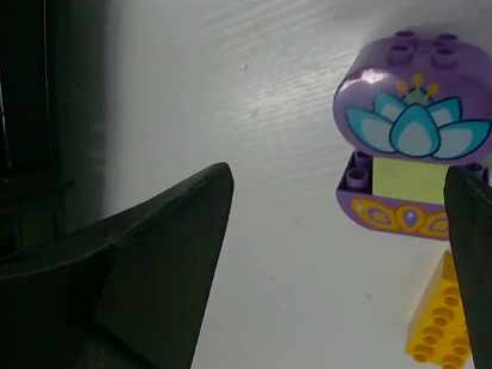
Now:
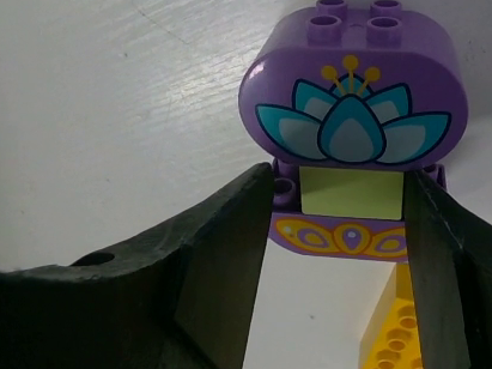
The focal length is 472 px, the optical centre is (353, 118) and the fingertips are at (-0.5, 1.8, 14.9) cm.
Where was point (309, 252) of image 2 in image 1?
[375, 227]
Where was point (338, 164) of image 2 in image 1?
[403, 156]
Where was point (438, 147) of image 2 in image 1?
[481, 147]
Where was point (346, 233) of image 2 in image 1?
[406, 213]
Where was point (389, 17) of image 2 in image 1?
[449, 47]
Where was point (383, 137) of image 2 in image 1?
[439, 137]
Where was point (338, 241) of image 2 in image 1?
[399, 220]
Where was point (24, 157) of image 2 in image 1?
[157, 140]
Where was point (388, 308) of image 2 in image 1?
[436, 286]
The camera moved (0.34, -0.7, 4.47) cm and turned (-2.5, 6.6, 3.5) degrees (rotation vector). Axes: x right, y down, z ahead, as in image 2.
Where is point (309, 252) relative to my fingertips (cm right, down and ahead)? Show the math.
In image 1: (375, 227)
Lens distortion: small
Without the rotation = (375, 227) rotated by (2.5, -6.6, -3.5) degrees = (327, 206)
Shift in y = 206 - 252 = -46 px
Pixels from centre = 206 - 118 = 88 px
Depth = (focal length * move down - pixels from centre * move ahead) / shift = (472 * (-0.7) - 88 * 4.47) / (-46) = (-330.4 - 393.36) / (-46) = -723.76 / (-46) = 15.7 cm
Right of the camera = (x - centre x) * depth / focal length = (309 - 353) * 15.7 / 472 = -1.5 cm
Down from the camera = (y - centre y) * depth / focal length = (252 - 118) * 15.7 / 472 = 4.5 cm
From the fingertips = (right, down, depth) - fingertips = (-1.5, 4.5, 15.7) - (-0.5, 1.8, 14.9) = (-1.0, 2.7, 0.8) cm
Would the fingertips close on that exact spot? no
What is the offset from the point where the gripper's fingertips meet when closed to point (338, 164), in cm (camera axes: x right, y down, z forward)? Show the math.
In image 1: (403, 156)
Lens distortion: small
Without the rotation = (403, 156) rotated by (2.5, -6.6, -3.5) degrees = (350, 134)
Shift in y = 134 - 164 = -30 px
Pixels from centre = 134 - 118 = 16 px
Depth = (focal length * move down - pixels from centre * move ahead) / shift = (472 * (-0.7) - 16 * 4.47) / (-30) = (-330.4 - 71.52) / (-30) = -401.92 / (-30) = 13.4 cm
Right of the camera = (x - centre x) * depth / focal length = (338 - 353) * 13.4 / 472 = -0.4 cm
Down from the camera = (y - centre y) * depth / focal length = (164 - 118) * 13.4 / 472 = 1.3 cm
From the fingertips = (right, down, depth) - fingertips = (-0.4, 1.3, 13.4) - (-0.5, 1.8, 14.9) = (0.1, -0.5, -1.5) cm
Would the fingertips close on that exact spot? maybe
